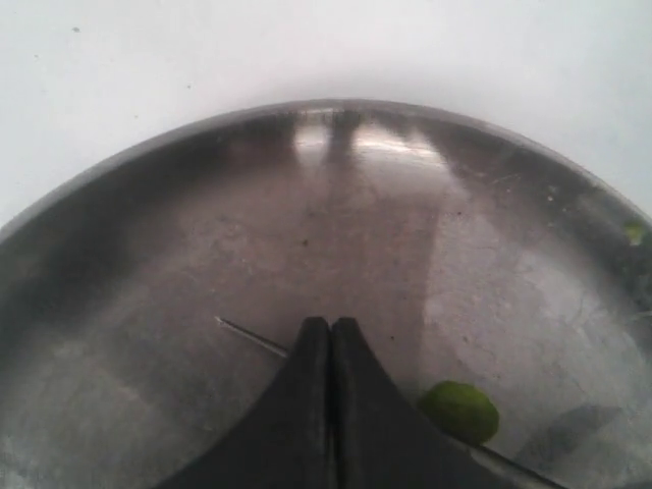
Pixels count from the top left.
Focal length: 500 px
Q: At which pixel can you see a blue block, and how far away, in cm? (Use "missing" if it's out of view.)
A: missing
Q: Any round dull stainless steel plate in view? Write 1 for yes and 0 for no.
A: 1
